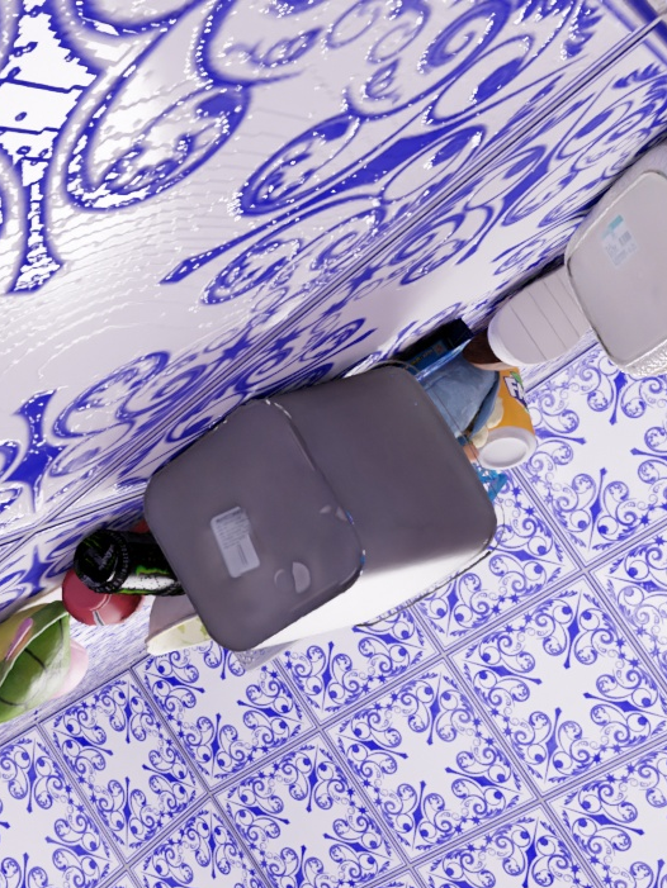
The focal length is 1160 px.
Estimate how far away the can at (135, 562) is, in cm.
98.4
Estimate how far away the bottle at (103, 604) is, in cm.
106.1
